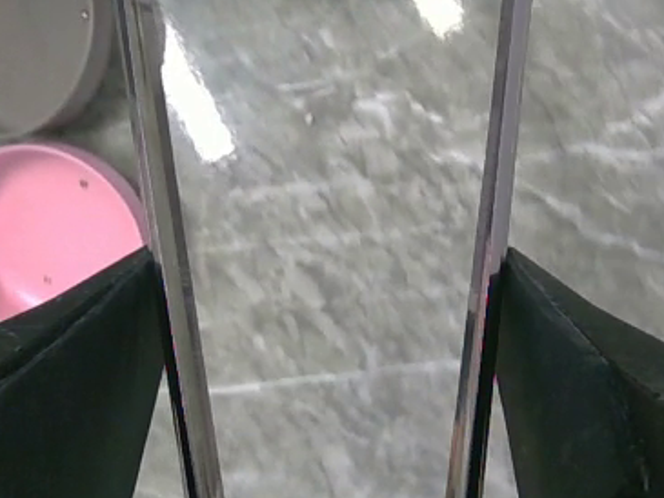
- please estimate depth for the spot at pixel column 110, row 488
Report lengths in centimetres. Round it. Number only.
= 12
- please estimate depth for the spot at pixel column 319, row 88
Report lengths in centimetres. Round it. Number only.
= 37
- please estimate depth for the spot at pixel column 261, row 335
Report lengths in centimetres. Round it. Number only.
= 40
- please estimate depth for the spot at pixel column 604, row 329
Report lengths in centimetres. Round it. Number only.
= 10
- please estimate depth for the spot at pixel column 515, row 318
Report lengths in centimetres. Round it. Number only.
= 12
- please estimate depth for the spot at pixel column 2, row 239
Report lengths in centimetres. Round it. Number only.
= 40
